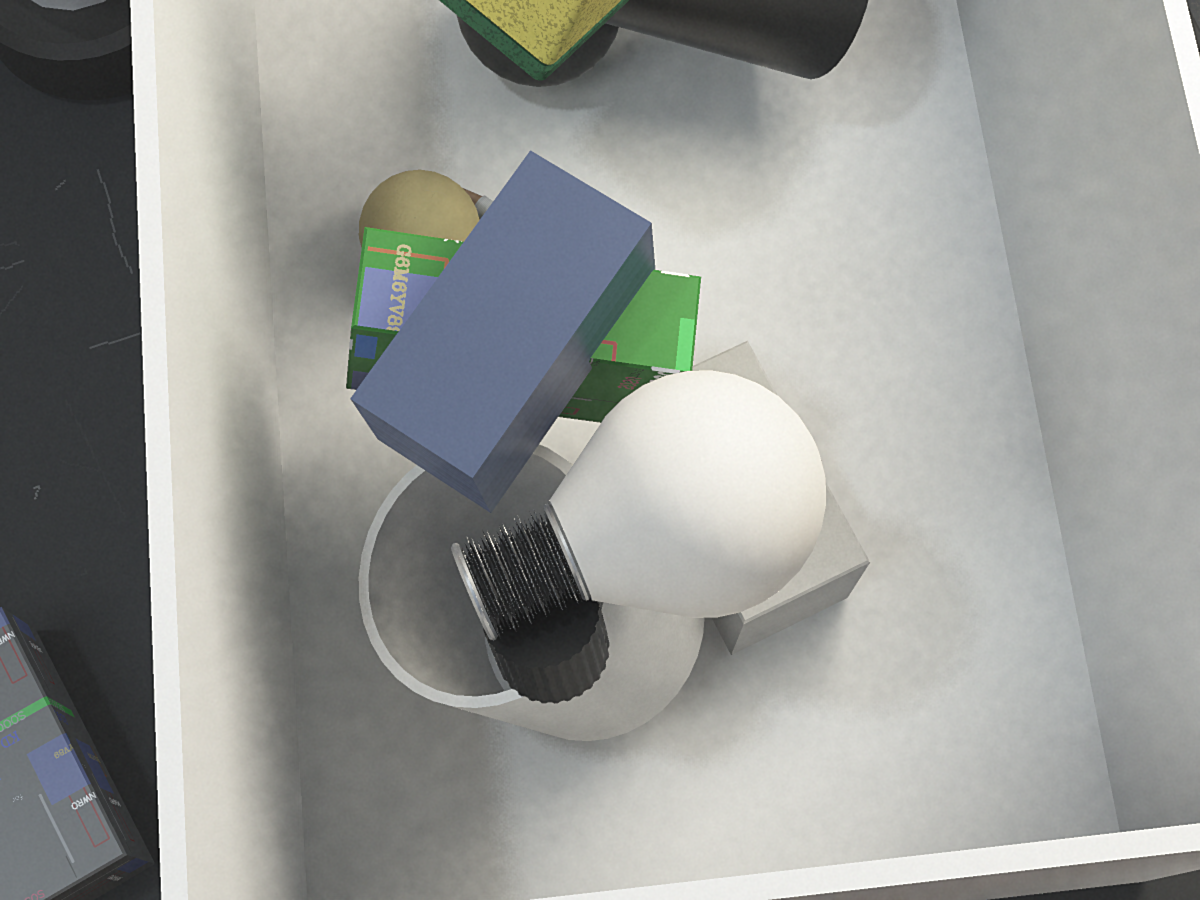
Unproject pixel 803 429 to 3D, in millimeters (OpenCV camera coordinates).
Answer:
(48, -5, 410)

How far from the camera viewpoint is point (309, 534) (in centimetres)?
56.4

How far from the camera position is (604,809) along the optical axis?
538 millimetres

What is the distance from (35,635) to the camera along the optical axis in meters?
0.550

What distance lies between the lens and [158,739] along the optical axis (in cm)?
37.7

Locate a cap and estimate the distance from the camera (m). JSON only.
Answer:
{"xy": [553, 650], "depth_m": 0.420}

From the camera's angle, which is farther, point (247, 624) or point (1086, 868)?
point (247, 624)

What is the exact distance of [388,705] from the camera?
1.795 feet

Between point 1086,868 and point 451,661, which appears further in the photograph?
point 451,661

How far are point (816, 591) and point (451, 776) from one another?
0.418ft

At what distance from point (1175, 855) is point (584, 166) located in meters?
0.318

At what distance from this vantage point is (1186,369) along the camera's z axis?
0.444 m

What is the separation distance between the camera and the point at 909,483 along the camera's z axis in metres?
0.570

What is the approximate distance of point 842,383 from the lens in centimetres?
58.0

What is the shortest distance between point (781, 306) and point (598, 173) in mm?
79

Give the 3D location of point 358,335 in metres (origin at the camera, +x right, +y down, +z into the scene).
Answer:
(-0.062, -0.029, 0.445)

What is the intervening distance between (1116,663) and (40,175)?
39.1cm

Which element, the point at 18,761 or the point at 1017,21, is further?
the point at 1017,21
